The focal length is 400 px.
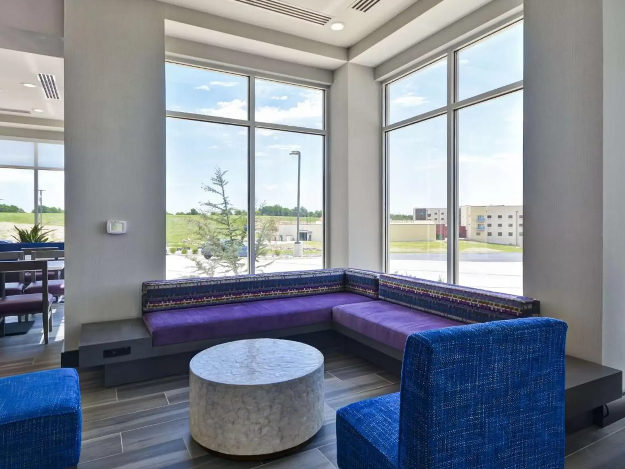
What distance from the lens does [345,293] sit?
458 centimetres

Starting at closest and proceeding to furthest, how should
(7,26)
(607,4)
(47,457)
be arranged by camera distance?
(47,457) < (607,4) < (7,26)

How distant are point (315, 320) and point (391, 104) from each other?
2949mm

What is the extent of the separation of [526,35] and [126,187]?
3.57 meters

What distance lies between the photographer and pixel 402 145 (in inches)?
191

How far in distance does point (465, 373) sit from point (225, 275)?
3.69 meters

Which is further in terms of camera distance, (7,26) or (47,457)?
(7,26)

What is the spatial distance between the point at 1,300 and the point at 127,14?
3.12 metres

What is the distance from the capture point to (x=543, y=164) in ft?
9.41

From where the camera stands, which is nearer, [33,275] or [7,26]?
[7,26]

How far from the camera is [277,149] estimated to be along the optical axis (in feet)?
16.2

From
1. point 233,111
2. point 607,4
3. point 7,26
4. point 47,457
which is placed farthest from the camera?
point 233,111

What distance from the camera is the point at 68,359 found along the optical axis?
3.36m

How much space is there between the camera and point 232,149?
4.64 m

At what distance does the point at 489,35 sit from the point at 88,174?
154 inches

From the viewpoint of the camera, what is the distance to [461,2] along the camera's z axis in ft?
11.6

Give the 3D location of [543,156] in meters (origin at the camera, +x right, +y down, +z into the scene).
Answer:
(1.67, -0.57, 2.87)

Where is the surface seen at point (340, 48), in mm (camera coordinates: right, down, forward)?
(339, -2291, 4789)

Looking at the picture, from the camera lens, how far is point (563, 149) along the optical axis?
2.73 meters

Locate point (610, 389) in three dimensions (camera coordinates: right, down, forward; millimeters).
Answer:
(1732, 898, 2359)

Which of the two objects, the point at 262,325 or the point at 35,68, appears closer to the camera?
the point at 262,325

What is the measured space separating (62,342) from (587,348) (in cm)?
470

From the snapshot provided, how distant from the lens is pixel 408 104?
4.73 meters
